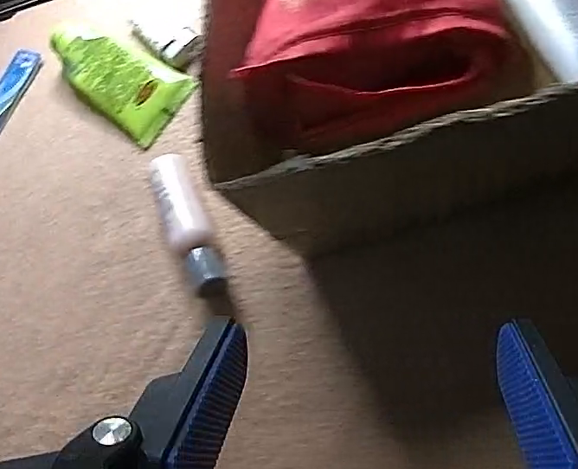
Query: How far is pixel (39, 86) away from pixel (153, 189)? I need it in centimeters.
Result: Roughly 21.2 cm.
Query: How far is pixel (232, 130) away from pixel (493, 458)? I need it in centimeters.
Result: Roughly 14.3 cm.
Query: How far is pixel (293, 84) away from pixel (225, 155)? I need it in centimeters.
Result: Roughly 3.5 cm.
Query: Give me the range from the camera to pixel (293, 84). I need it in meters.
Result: Looks like 0.184 m.
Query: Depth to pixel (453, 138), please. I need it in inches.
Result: It's 5.3 in away.
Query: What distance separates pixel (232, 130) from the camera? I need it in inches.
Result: Pixel (232, 130) sits about 7.4 in away.
